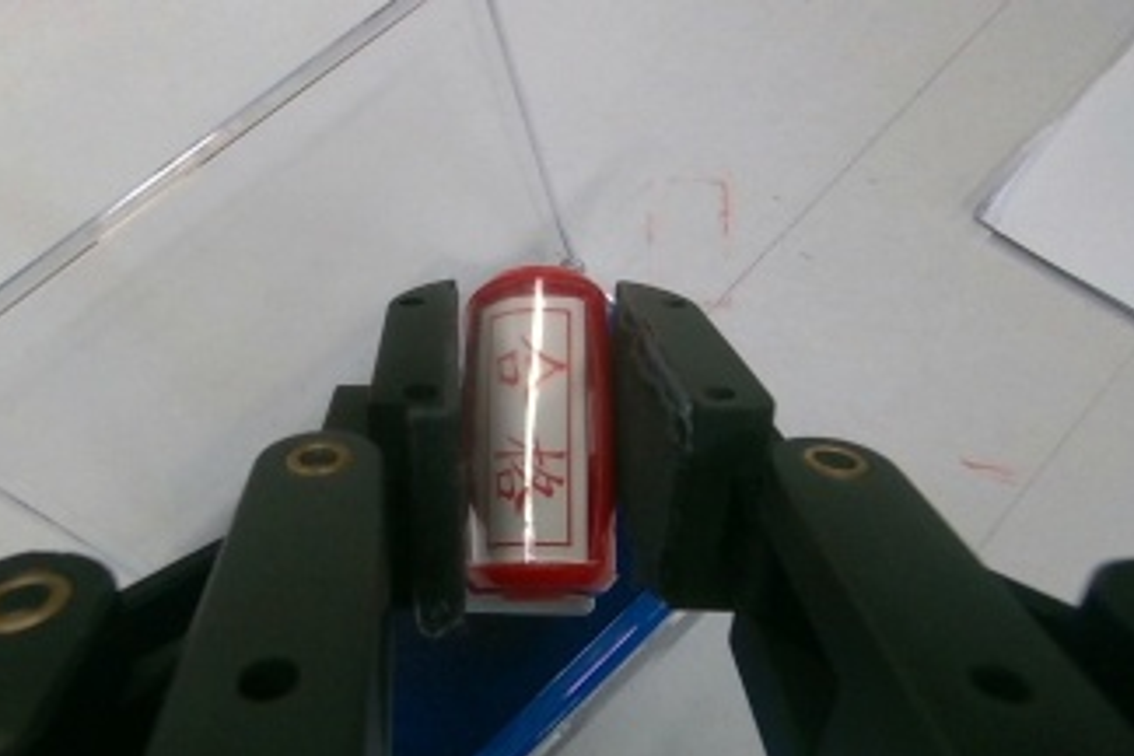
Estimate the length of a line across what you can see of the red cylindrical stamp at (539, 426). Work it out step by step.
Physical size ≈ 4.6 cm
Endpoints: (539, 267), (539, 596)
Apparent size = 596 - 267 = 329 px
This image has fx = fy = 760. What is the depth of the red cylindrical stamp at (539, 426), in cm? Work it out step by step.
Depth = focal length × physical size / apparent size = 760 × 4.6 / 329 = 10.6 cm
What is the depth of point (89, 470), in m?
0.215
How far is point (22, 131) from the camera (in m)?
0.255
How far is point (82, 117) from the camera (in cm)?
25.5
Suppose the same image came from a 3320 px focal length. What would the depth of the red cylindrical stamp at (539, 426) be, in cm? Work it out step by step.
Depth = focal length × physical size / apparent size = 3320 × 4.6 / 329 = 46.4 cm
